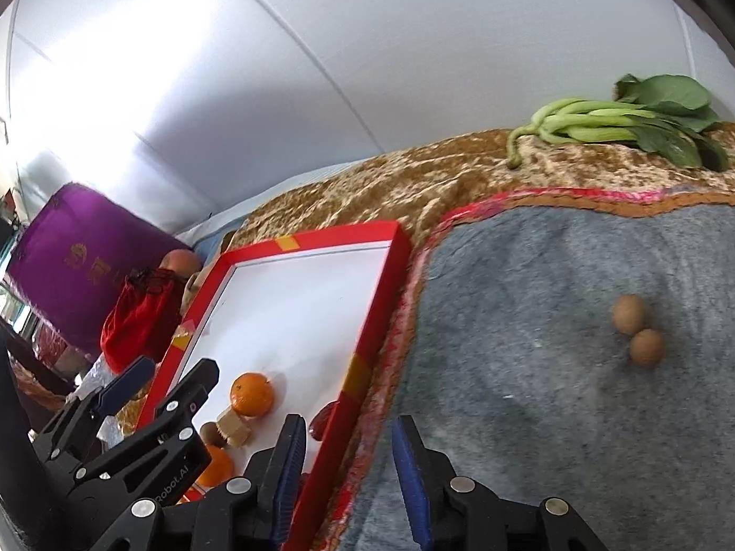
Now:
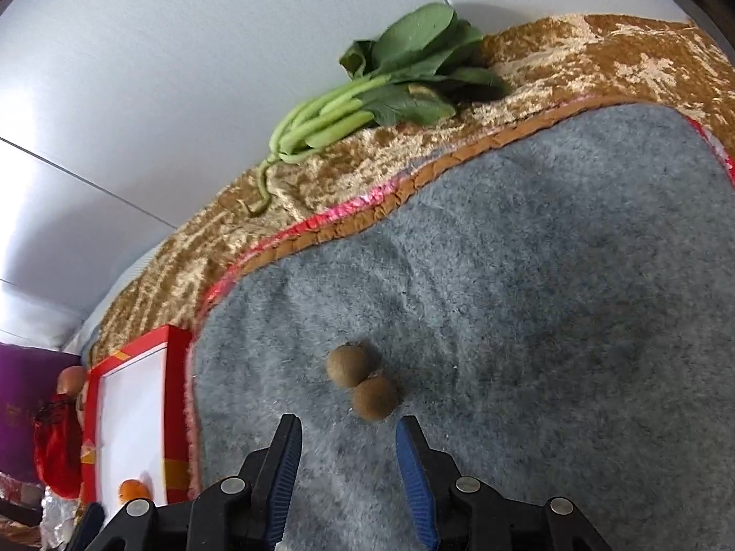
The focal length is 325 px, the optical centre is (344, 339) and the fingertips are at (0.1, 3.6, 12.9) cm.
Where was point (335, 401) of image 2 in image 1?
[601, 345]
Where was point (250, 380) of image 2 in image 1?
[502, 302]
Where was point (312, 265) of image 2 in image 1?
[599, 224]
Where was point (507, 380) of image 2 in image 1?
[730, 364]
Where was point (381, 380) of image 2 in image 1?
[656, 336]
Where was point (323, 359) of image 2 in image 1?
[594, 305]
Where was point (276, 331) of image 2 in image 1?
[547, 266]
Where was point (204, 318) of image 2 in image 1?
[445, 231]
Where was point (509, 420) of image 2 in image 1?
[730, 393]
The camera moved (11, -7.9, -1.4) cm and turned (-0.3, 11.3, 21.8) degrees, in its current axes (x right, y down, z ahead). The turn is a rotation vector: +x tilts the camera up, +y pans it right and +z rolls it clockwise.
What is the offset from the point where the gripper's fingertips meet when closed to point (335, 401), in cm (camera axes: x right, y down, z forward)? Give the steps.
In image 1: (601, 345)
Lens distortion: too large to triangulate
Depth by eye ≈ 17.5 cm
Right of the camera = (x − centre x) × depth ÷ focal length = (335 − 344) × 17.5 ÷ 325 = -0.5 cm
Down from the camera = (y − centre y) × depth ÷ focal length = (401 − 339) × 17.5 ÷ 325 = 3.3 cm
Offset = (right, down, depth) − fingertips = (-0.5, 3.3, 17.5) − (0.1, 3.6, 12.9) = (-0.6, -0.3, 4.6) cm
Between the fingers? no
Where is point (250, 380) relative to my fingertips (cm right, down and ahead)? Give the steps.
In image 1: (502, 302)
Lens distortion: too large to triangulate
Depth by eye ≈ 21.0 cm
Right of the camera ≈ -6.3 cm
Down from the camera ≈ 2.7 cm
Offset = (right, down, depth) − fingertips = (-6.3, 2.7, 21.0) − (0.1, 3.6, 12.9) = (-6.4, -0.9, 8.1) cm
Between the fingers? no
